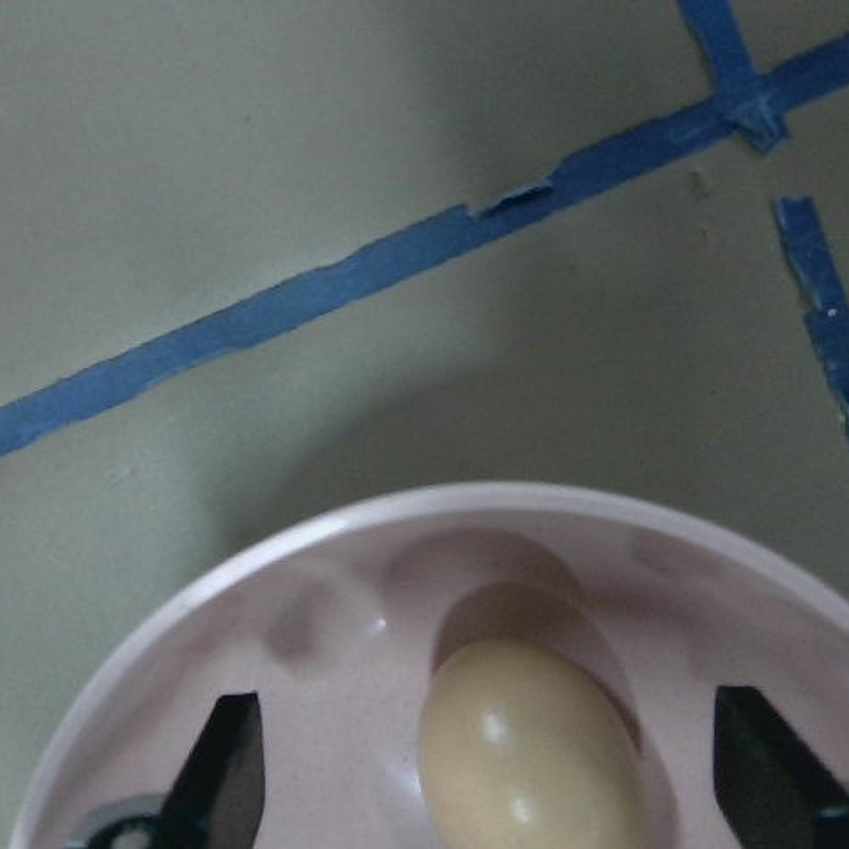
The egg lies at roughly 15.6 cm from the camera.
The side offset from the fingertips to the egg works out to 0.8 cm to the right.
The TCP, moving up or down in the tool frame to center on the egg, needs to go 0.3 cm down.
